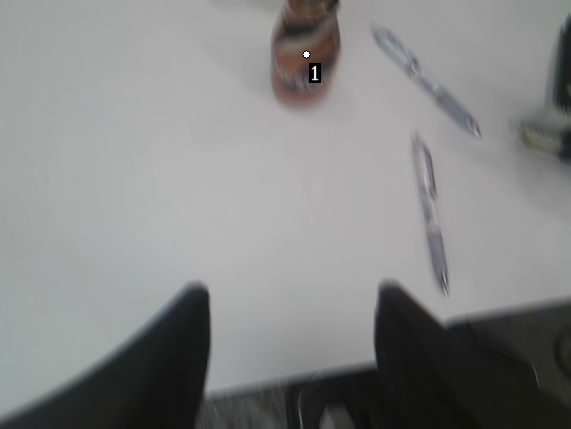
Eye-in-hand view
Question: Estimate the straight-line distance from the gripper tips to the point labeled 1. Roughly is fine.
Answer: 10 inches

